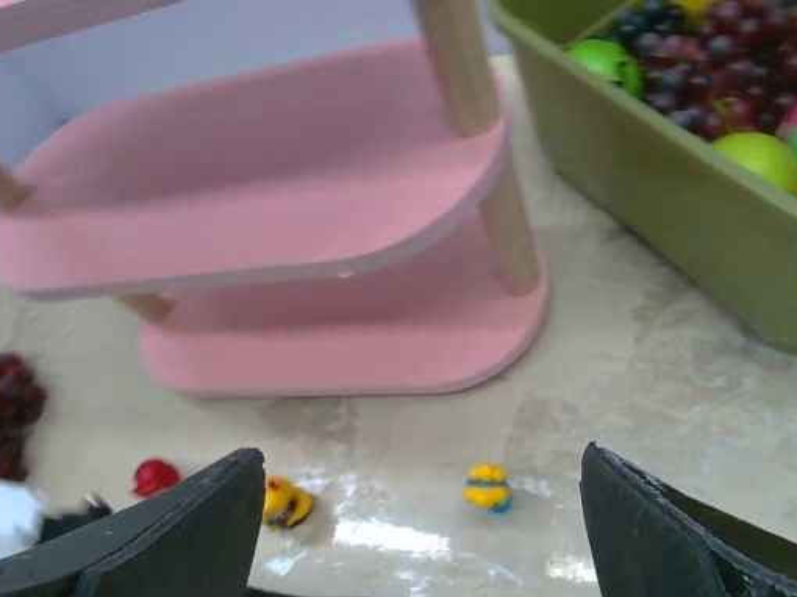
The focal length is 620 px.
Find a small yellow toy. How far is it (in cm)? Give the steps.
Location: (486, 491)
Edge pixels: (488, 464), (488, 510)
Size in the image = 510 - 464 = 46 px
Physical size: about 3.0 cm
Distance from the camera = focal length * physical size / size in the image = 620 * 3.0 / 46 = 40.4 cm
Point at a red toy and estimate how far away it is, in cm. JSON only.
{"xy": [157, 475], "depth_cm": 49.5}
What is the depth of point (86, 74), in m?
0.812
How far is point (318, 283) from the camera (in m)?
0.552
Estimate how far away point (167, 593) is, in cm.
9.3
